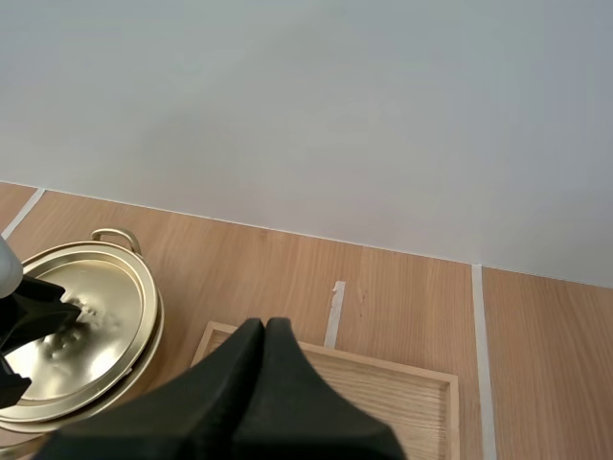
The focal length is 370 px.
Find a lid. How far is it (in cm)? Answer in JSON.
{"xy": [73, 364], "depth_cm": 31.9}
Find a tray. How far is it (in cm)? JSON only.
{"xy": [416, 400], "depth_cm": 36.2}
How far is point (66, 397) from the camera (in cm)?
30.6
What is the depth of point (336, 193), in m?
0.42
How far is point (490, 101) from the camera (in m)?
0.29
